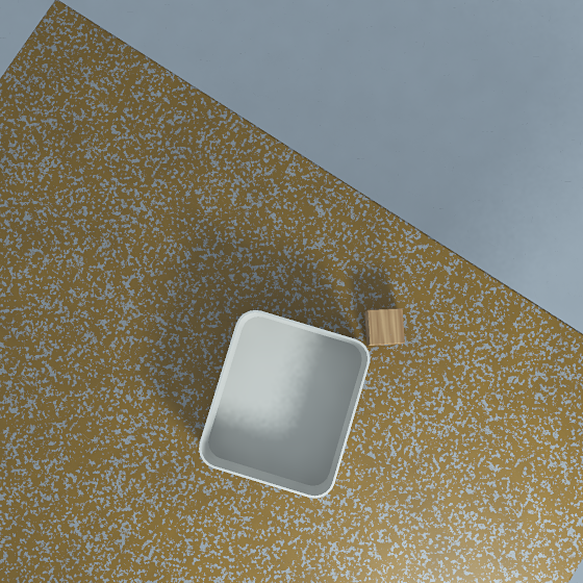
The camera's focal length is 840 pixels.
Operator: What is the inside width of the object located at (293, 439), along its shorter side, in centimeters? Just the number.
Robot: 12.3
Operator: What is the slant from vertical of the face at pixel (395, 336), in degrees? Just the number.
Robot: 90
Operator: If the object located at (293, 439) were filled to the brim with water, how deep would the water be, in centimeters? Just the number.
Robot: 6.4
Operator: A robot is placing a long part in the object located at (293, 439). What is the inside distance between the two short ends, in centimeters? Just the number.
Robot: 14.4
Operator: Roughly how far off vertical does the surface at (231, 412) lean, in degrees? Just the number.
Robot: 90
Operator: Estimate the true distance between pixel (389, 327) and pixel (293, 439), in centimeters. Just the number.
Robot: 14.6
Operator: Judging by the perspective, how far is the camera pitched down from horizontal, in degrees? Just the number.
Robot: 85
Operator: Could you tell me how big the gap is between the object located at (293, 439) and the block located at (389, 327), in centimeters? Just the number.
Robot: 0.7
